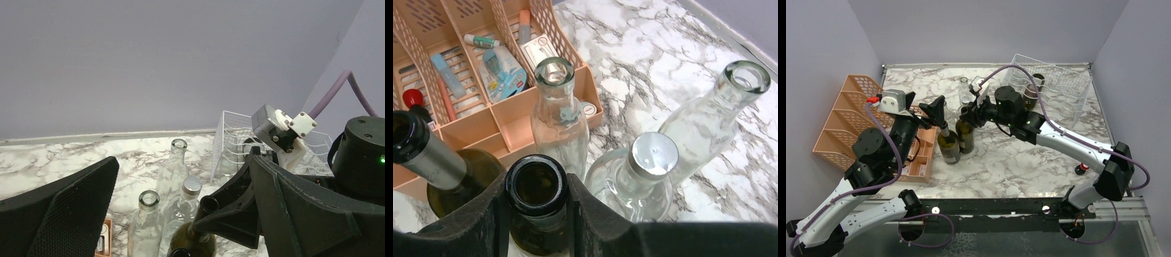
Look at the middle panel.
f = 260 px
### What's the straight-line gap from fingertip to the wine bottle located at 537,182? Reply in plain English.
Something like 0.7 inches.

